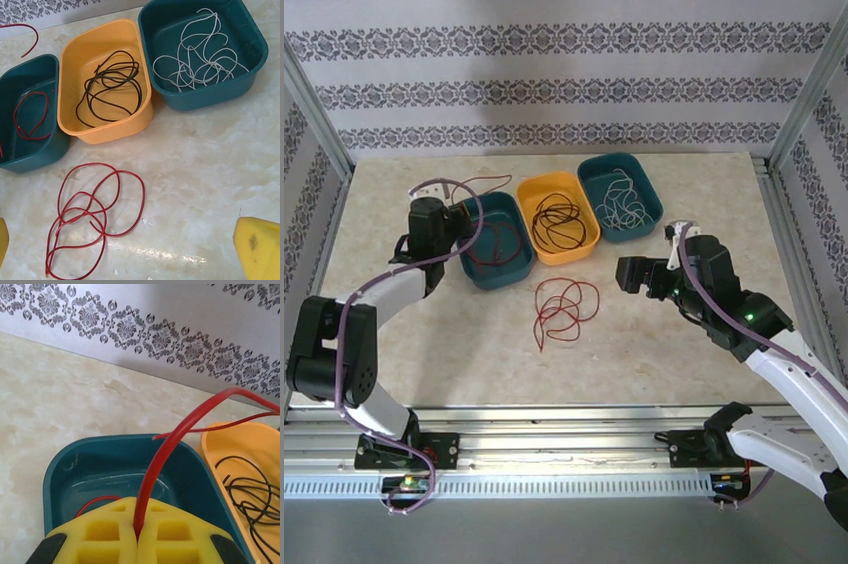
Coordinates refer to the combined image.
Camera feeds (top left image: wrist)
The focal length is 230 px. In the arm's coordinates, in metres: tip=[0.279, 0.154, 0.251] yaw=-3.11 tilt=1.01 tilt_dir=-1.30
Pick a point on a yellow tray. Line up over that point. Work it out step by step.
Yellow tray: at (108, 131)
Where the gripper would land: (189, 256)
Gap right in the image ≈ -0.089 m
Gap up in the image ≈ 0.176 m
Image right, in the arm's axes = (cos(yaw), sin(yaw)) = (cos(-3.11), sin(-3.11)) = (-1.000, -0.032)
Image up, in the arm's axes = (-sin(yaw), cos(yaw)) = (0.032, -1.000)
Move = gap right × image right + gap up × image up = -0.089 × (-1.000, -0.032) + 0.176 × (0.032, -1.000) = (0.095, -0.173) m
New position = tip + move = (0.279, 0.154) + (0.095, -0.173) = (0.374, -0.019) m
Distance to move = √(0.095² + (-0.173)²) = 0.197 m
Already lined up (within 0.02 m)? 0.197 ≥ 0.02, so no
